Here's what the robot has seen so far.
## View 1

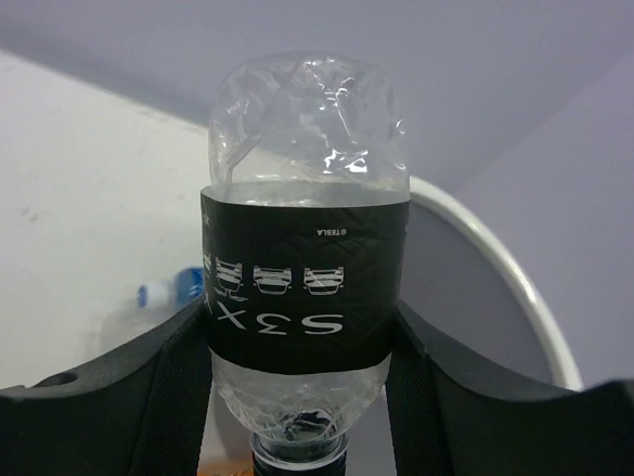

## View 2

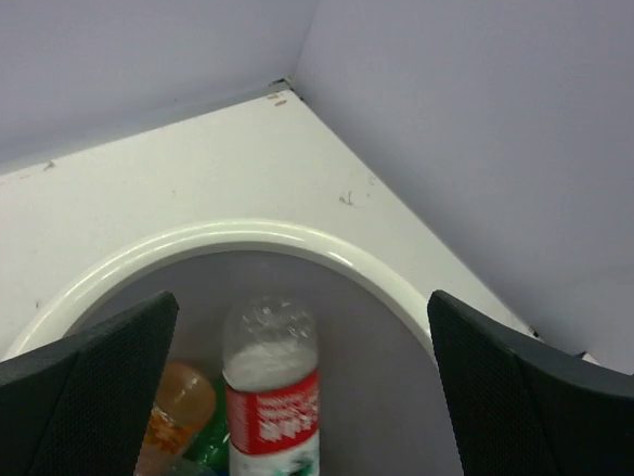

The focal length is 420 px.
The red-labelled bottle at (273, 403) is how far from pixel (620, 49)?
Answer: 55.6cm
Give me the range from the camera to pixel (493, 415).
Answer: 9.3cm
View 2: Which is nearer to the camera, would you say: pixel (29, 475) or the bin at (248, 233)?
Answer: pixel (29, 475)
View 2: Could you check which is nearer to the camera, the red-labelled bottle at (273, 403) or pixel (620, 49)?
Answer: the red-labelled bottle at (273, 403)
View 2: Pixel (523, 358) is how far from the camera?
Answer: 8.4cm
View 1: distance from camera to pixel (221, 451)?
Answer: 42.5cm
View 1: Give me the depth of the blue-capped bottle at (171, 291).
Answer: 47.1cm
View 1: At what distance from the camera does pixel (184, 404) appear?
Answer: 10.3cm
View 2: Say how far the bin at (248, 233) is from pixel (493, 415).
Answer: 19.3cm
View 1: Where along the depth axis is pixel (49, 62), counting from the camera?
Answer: 56.4cm
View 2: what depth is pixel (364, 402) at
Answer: 32.6cm
